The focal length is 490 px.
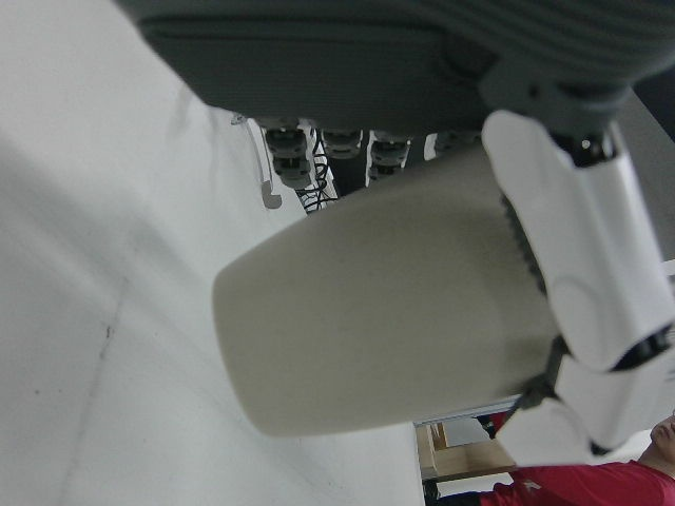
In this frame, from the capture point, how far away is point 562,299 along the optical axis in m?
0.081

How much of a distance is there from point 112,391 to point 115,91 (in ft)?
0.655

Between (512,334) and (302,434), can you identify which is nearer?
(512,334)

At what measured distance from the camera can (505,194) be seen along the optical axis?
0.280 ft

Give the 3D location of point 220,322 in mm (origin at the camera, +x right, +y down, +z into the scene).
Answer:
(-32, 19, 131)

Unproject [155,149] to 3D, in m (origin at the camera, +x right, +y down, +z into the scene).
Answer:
(-0.137, -0.076, 0.364)

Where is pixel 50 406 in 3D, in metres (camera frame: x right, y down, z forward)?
(-0.131, 0.071, 0.221)

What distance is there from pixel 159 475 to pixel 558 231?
11.06 inches

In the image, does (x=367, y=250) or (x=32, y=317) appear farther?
(x=32, y=317)

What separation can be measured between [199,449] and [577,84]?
13.01 inches

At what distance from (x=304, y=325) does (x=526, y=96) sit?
7.3cm

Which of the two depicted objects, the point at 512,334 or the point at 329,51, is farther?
the point at 512,334

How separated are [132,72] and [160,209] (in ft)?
0.343

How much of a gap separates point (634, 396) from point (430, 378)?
44mm

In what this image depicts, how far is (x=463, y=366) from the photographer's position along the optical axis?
0.112 meters

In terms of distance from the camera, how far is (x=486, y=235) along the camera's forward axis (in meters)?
0.110

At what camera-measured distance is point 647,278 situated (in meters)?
0.075

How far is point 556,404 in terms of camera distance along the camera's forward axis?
9.4 centimetres

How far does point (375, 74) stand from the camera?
8.2 centimetres

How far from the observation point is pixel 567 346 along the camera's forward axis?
8.9 cm

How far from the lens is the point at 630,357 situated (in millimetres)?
79

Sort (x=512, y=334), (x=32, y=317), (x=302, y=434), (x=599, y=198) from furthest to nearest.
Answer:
1. (x=32, y=317)
2. (x=302, y=434)
3. (x=512, y=334)
4. (x=599, y=198)

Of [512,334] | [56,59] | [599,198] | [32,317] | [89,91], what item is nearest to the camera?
[599,198]
